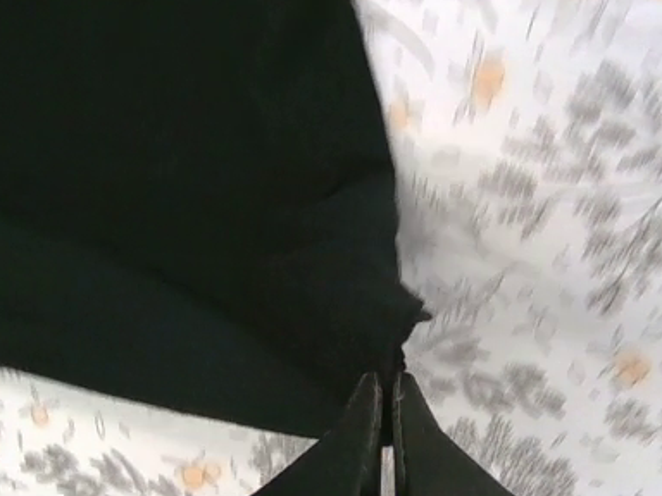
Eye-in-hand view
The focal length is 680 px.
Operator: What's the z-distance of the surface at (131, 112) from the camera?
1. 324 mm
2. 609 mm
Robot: 1
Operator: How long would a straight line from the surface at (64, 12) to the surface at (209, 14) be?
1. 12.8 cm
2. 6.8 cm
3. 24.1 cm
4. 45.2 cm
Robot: 2
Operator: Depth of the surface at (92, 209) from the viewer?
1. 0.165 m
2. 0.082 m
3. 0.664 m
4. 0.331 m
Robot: 4
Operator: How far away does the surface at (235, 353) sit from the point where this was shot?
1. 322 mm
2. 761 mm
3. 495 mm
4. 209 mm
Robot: 1
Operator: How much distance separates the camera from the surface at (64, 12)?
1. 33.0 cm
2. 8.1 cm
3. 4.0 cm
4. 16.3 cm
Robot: 1
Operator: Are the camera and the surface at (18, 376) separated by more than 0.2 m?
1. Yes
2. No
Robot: 1
